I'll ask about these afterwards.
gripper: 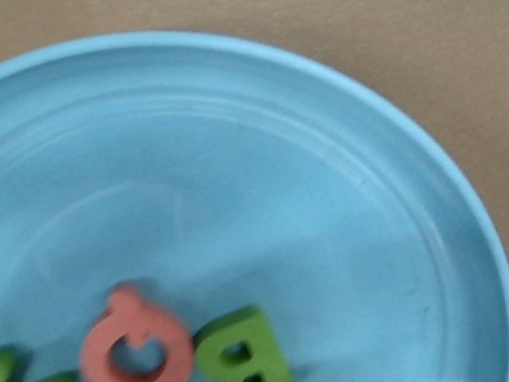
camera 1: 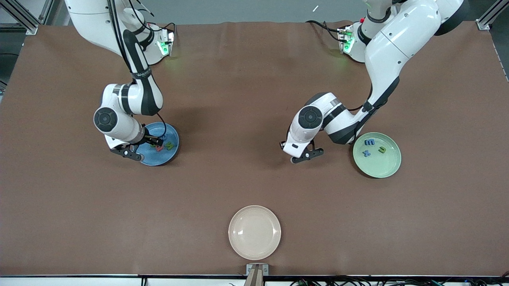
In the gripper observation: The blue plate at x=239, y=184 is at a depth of 16.4 cm.
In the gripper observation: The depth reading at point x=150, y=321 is 16.6 cm.
